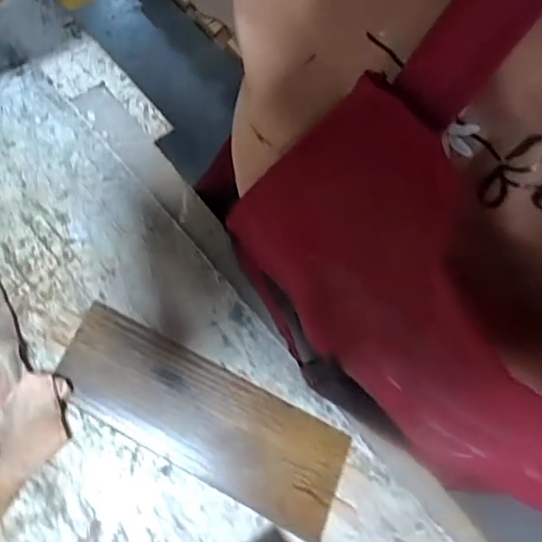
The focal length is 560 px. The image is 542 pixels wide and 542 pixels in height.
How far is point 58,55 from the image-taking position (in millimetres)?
448

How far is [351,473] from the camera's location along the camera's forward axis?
40.2 cm

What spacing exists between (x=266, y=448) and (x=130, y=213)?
0.184 meters

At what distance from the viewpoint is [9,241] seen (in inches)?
15.20

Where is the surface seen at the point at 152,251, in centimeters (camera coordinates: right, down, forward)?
(-9.1, -1.6, 41.0)

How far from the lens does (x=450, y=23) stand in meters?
0.170

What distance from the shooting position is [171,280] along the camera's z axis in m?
0.407

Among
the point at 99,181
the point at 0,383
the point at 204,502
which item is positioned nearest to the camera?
the point at 0,383

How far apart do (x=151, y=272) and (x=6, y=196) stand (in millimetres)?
128

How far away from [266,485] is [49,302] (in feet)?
0.591

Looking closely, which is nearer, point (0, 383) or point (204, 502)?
point (0, 383)

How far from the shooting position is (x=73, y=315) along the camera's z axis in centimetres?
37.9

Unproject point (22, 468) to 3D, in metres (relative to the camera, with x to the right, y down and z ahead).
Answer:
(-0.148, 0.115, 0.331)

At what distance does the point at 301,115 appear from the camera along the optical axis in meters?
0.226

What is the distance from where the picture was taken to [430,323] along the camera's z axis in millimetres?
218

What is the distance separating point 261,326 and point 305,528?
11.9 centimetres

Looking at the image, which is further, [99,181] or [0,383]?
[99,181]

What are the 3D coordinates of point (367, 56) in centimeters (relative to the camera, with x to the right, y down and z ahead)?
(3.5, -8.0, 20.8)

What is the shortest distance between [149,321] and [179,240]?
0.213ft

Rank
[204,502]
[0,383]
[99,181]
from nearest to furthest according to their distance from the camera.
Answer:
[0,383] < [204,502] < [99,181]

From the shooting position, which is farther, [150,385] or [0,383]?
[150,385]

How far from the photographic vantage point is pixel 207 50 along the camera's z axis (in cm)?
148.5

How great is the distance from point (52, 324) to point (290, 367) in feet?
0.542
